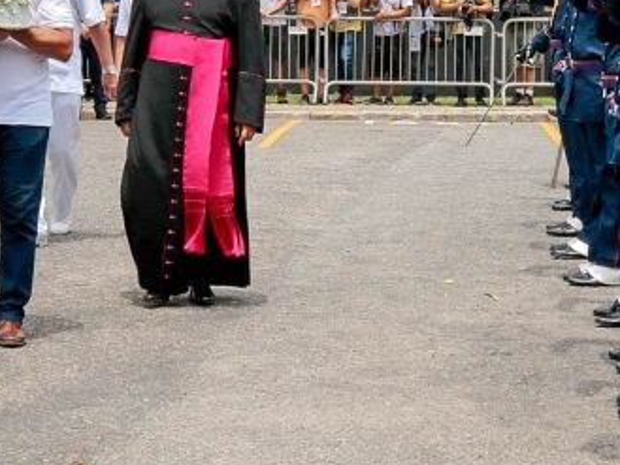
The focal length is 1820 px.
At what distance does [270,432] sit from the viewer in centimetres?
705

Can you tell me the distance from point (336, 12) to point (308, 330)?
47.8 ft

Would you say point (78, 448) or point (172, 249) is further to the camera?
point (172, 249)

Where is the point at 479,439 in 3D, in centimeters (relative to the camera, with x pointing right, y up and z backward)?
(64, -79, -694)

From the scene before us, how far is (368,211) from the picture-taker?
13563 millimetres

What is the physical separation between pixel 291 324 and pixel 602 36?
7.71ft

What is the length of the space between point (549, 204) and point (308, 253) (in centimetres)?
316

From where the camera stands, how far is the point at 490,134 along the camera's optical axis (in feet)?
65.3

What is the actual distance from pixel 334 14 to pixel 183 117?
44.8 feet

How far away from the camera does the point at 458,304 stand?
9.89 metres

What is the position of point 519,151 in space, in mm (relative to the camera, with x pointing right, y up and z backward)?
(2084, 806, -18110)

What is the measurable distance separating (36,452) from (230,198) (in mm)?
3295

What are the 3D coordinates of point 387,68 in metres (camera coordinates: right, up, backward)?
(0.99, 2.10, -23.26)

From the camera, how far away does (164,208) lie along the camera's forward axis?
9791mm

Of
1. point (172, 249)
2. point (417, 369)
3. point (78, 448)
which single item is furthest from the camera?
point (172, 249)

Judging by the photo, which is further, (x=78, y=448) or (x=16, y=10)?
(x=16, y=10)

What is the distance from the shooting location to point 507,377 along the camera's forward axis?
8067 millimetres

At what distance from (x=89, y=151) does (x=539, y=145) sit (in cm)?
460

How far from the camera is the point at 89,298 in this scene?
9987 millimetres

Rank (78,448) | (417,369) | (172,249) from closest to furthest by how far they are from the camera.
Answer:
(78,448) → (417,369) → (172,249)

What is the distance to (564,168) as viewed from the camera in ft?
53.8

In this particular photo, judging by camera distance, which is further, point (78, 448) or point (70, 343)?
point (70, 343)

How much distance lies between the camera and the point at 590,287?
1041 centimetres
